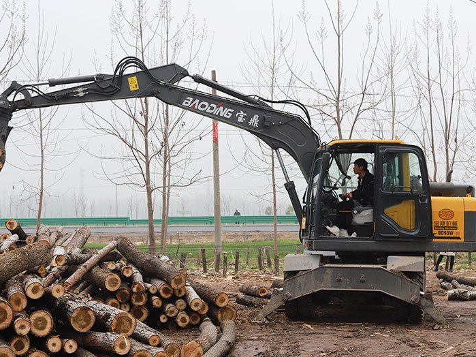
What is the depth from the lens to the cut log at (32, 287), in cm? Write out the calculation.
Edge pixels: (33, 275), (33, 299)
Real size parallel to the image plane ≈ 28.9 cm
Size in pixels = 299 - 275 = 24 px
Focal length ≈ 570 px
Depth = focal length · real size / size in pixels = 570 · 28.9 / 24 = 686.4 cm
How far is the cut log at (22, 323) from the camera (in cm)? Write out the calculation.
Edge pixels: (23, 310), (23, 336)
Real size parallel to the image plane ≈ 27.5 cm
Size in pixels = 336 - 310 = 26 px
Depth = focal length · real size / size in pixels = 570 · 27.5 / 26 = 602.9 cm
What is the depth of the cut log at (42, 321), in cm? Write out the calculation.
Edge pixels: (40, 309), (40, 337)
Real size parallel to the image plane ≈ 31.5 cm
Size in pixels = 337 - 309 = 28 px
Depth = focal length · real size / size in pixels = 570 · 31.5 / 28 = 641.2 cm
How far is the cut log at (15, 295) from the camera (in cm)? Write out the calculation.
Edge pixels: (9, 279), (22, 311)
Real size parallel to the image plane ≈ 38.8 cm
Size in pixels = √((22 - 9)² + (311 - 279)²) = 35 px
Depth = focal length · real size / size in pixels = 570 · 38.8 / 35 = 631.9 cm
